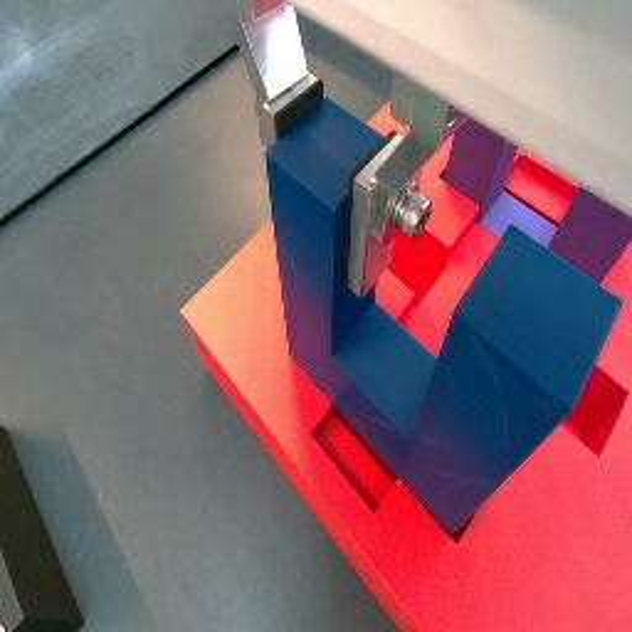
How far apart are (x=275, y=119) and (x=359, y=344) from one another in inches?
3.25

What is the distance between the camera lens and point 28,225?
0.34m

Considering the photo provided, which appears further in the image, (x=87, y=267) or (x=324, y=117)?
(x=87, y=267)

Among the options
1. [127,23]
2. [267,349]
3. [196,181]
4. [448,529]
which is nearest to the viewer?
[448,529]

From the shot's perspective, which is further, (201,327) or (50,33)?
(50,33)

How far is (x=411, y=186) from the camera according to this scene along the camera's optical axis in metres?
0.12

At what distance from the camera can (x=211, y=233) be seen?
31.7cm

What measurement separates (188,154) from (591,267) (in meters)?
0.32

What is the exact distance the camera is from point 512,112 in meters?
0.07

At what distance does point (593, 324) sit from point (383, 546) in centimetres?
10.6

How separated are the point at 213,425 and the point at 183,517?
44mm

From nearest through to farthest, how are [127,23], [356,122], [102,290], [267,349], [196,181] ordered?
[356,122] < [267,349] < [102,290] < [196,181] < [127,23]

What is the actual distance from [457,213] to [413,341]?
0.10 metres

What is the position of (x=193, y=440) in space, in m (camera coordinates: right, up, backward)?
(-0.073, -0.060, -0.245)

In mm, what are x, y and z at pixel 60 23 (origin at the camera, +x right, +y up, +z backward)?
(-228, 202, -351)

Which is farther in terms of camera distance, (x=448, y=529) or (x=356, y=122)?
(x=448, y=529)

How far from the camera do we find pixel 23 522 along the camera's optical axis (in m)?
0.21

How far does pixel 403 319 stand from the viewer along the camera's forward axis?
219 millimetres

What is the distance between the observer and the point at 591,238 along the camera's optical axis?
0.651 ft

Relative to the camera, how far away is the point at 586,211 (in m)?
0.19

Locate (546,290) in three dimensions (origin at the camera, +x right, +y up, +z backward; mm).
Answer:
(63, 5, -101)

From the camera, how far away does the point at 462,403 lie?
0.12m
